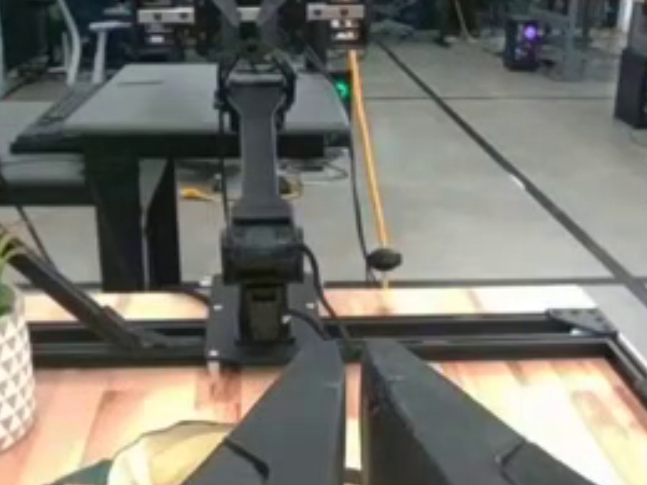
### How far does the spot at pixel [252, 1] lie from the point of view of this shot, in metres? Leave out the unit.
0.60

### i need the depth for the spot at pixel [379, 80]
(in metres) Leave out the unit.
6.87

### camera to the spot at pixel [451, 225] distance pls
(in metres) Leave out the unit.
3.76

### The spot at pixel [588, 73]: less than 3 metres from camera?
no

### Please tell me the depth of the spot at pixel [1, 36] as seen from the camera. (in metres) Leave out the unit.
5.52

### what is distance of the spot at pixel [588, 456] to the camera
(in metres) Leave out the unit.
0.71

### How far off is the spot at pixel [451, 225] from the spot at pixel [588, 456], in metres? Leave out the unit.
3.08

